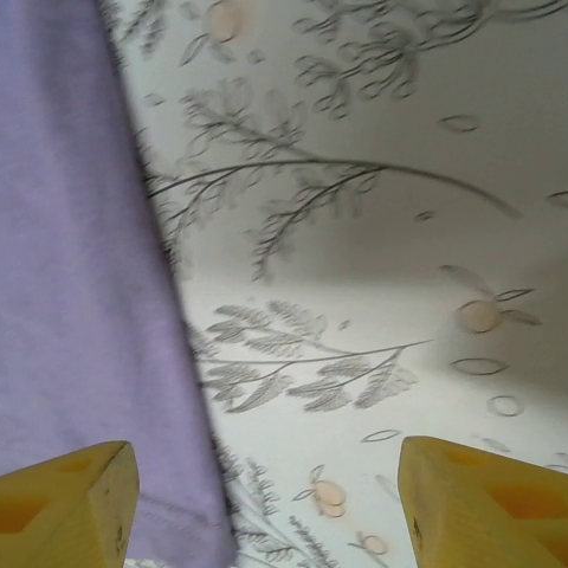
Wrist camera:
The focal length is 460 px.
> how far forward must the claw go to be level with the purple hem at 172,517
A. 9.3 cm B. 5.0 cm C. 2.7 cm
B
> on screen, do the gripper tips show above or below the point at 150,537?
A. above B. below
A
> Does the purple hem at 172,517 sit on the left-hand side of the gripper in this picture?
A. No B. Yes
B
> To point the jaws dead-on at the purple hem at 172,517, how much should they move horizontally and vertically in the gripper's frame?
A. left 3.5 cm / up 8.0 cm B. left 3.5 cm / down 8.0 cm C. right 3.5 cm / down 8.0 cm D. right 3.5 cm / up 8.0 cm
B
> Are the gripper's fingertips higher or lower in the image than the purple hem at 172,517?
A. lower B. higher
B
